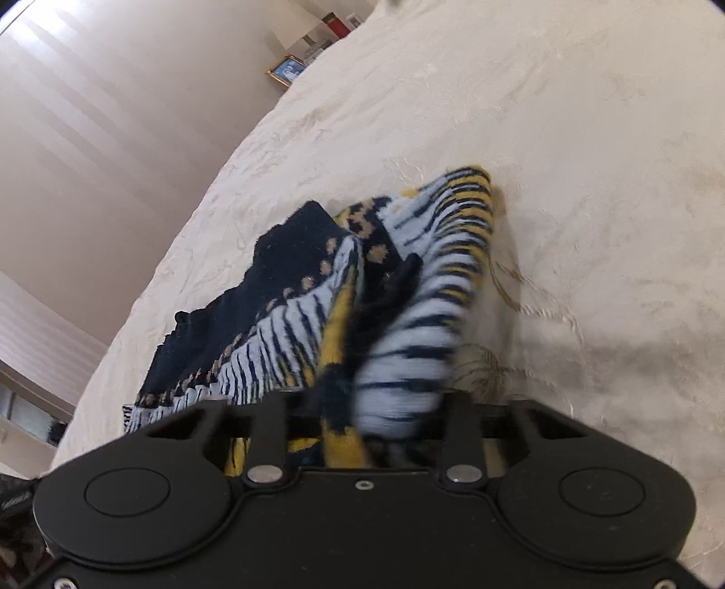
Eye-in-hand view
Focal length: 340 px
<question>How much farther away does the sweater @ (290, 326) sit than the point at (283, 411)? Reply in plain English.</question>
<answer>Approximately 10.1 centimetres.</answer>
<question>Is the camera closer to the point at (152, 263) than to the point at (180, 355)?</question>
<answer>No</answer>
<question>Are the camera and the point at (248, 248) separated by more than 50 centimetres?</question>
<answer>No</answer>
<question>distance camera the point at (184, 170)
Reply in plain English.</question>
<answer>It's 111.5 centimetres away.</answer>
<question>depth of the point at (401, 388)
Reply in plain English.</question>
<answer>I'd estimate 9.0 centimetres.</answer>
